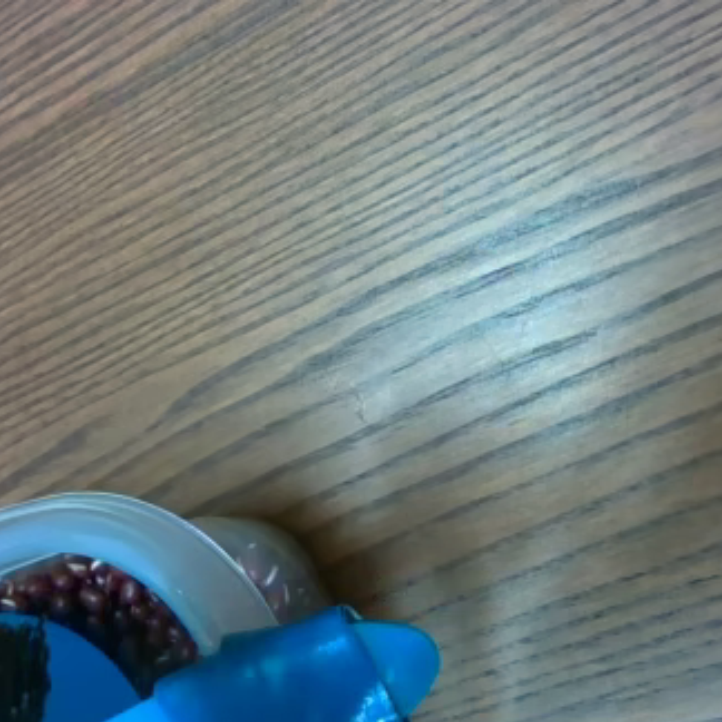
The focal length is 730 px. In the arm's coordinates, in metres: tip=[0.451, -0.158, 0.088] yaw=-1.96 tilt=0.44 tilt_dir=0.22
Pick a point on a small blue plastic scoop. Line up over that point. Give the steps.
Small blue plastic scoop: pixel (277, 720)
Spot straight below the gripper: (429, 618)
Gap right in the picture ≈ -0.022 m
Gap up in the picture ≈ -0.017 m
Picture right, in the arm's axes = (cos(yaw), sin(yaw)) = (cos(-1.96), sin(-1.96)) = (-0.379, -0.925)
Picture up, in the arm's axes = (-sin(yaw), cos(yaw)) = (0.925, -0.379)
Move = gap right · picture right + gap up · picture up = -0.022 · (-0.379, -0.925) + (-0.017) · (0.925, -0.379) = (-0.007, 0.027) m
New position = tip + move = (0.451, -0.158) + (-0.007, 0.027) = (0.444, -0.131) m
Length of the move = √((-0.007)² + 0.027²) = 0.028 m
Lined up before moving (within 0.02 m)? 0.028 ≥ 0.02, so no
